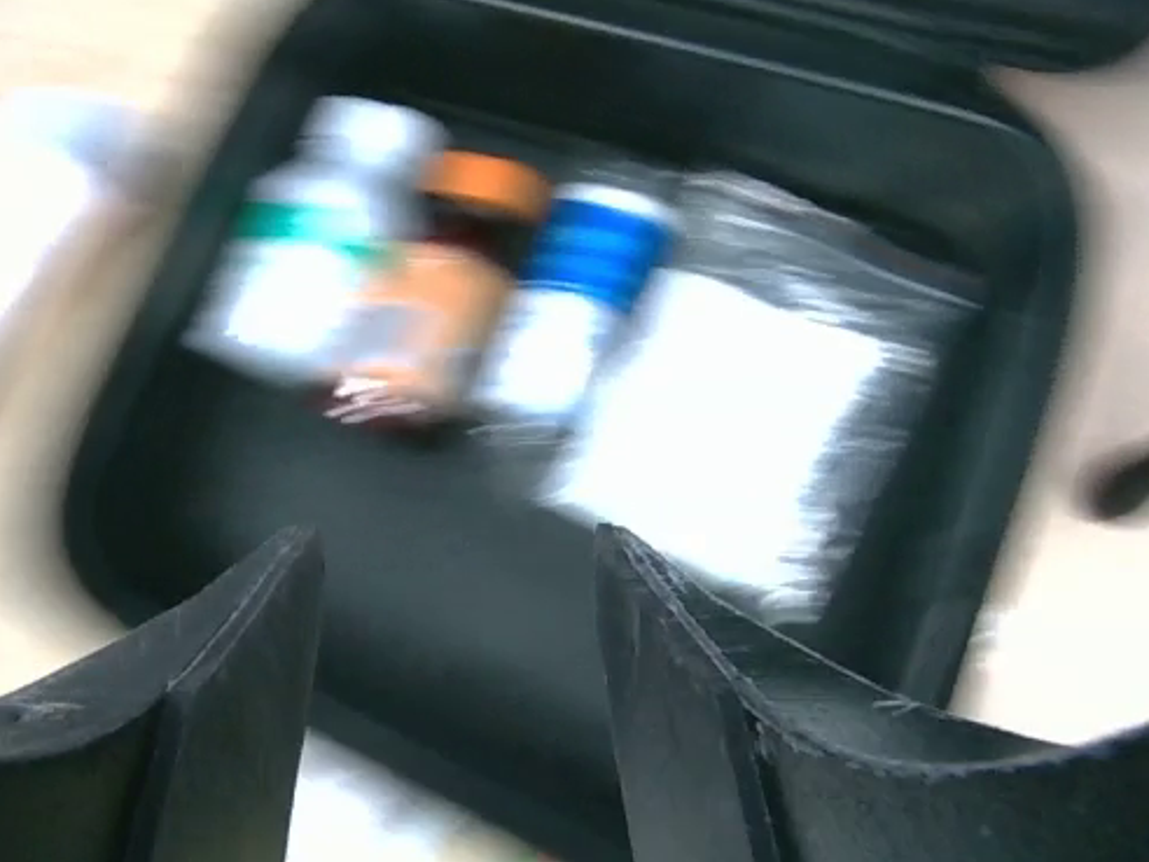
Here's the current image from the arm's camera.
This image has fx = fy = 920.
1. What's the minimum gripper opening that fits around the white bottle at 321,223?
5.2 cm
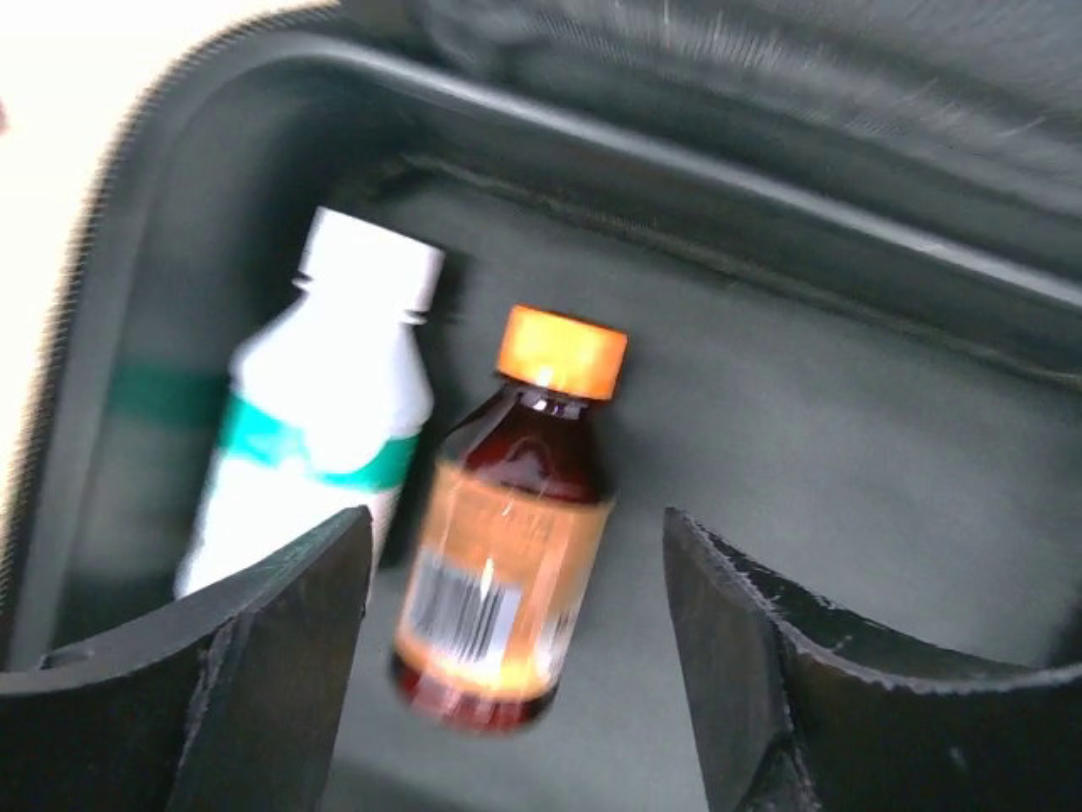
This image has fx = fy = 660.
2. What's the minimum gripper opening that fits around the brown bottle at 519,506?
4.1 cm
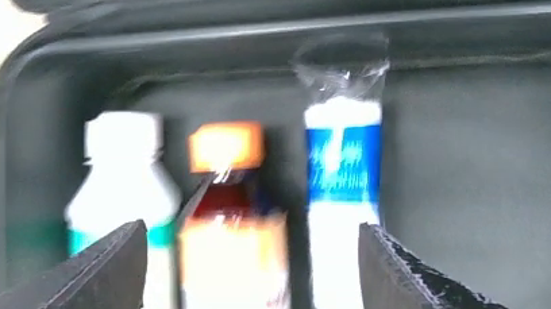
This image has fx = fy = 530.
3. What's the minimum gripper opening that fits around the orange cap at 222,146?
1.9 cm
